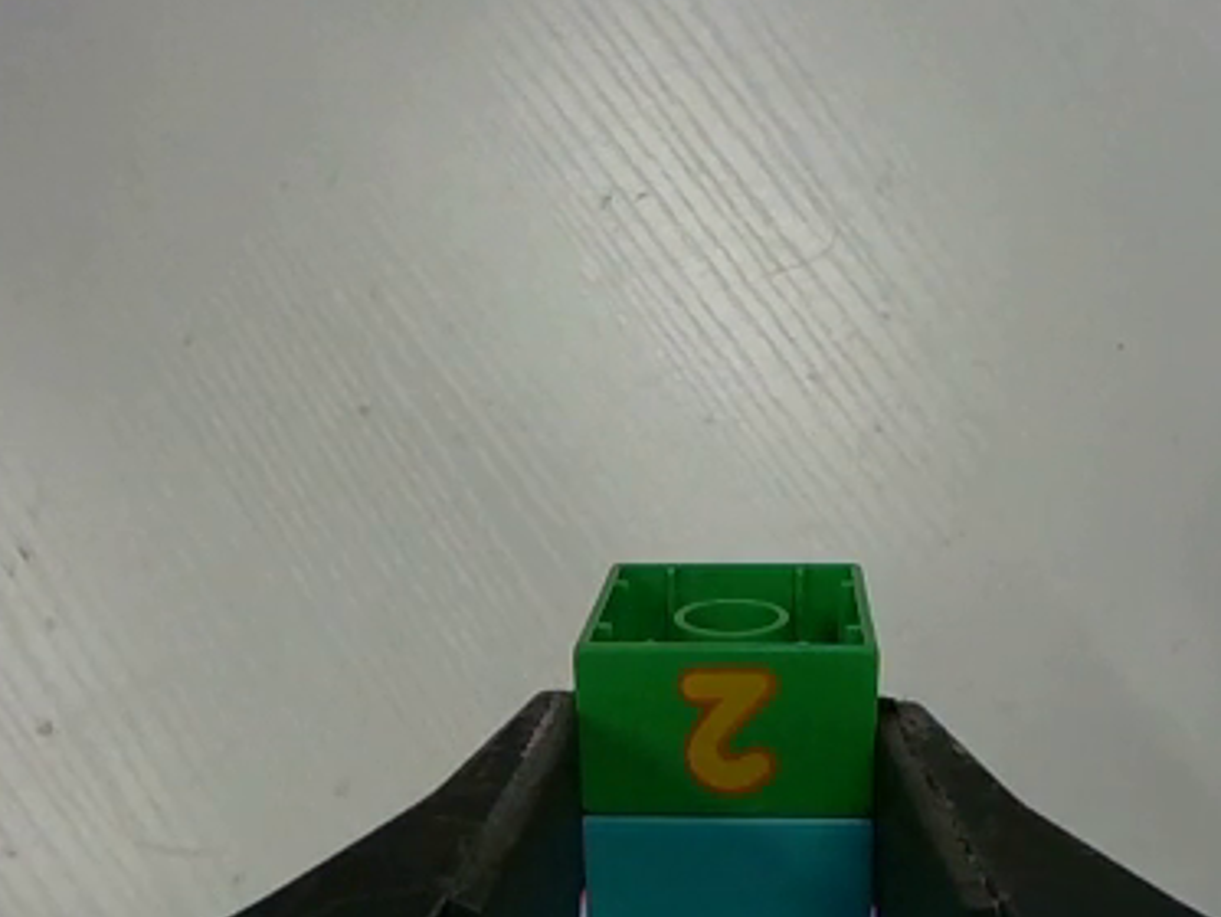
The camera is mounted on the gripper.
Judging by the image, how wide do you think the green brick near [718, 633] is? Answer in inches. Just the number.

1.2

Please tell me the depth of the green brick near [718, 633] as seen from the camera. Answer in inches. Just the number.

5.6

